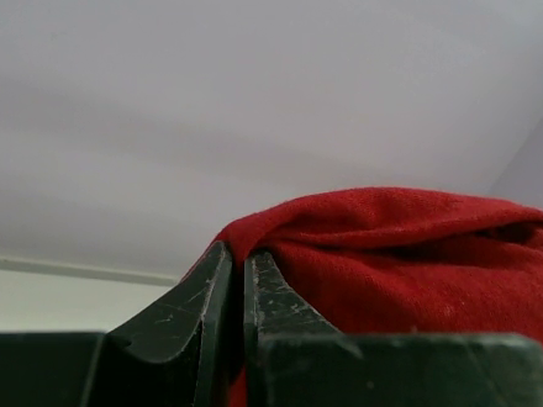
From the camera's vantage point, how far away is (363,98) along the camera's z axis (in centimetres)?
78.2

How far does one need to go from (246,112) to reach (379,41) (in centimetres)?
22.9

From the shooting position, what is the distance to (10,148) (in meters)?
0.648

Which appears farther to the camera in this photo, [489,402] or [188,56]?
[188,56]

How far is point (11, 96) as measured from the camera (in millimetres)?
610

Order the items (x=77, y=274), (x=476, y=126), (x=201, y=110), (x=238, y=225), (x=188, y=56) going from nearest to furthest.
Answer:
(x=238, y=225), (x=188, y=56), (x=201, y=110), (x=77, y=274), (x=476, y=126)

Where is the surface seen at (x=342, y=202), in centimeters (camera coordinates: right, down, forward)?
(2.1, 0.0, 14.2)

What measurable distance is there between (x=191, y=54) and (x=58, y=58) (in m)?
0.171

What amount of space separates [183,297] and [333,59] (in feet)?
2.230

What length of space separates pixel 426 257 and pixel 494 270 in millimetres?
19

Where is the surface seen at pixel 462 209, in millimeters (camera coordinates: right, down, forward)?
(59, 2, 152)

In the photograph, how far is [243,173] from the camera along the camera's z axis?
0.795 m

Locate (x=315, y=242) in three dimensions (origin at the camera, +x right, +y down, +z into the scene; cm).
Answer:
(1.2, 1.1, 13.9)

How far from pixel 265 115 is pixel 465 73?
0.354m

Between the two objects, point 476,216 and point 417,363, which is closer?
point 417,363

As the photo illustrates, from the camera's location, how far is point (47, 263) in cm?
77.2

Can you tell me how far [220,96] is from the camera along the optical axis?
0.703 meters

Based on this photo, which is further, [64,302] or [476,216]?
[64,302]

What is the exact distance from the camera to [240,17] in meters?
0.644

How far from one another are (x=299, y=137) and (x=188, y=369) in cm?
74.4

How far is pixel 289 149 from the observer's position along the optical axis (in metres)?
0.797

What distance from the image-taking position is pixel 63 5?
0.568m

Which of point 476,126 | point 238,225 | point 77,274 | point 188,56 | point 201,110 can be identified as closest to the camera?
point 238,225
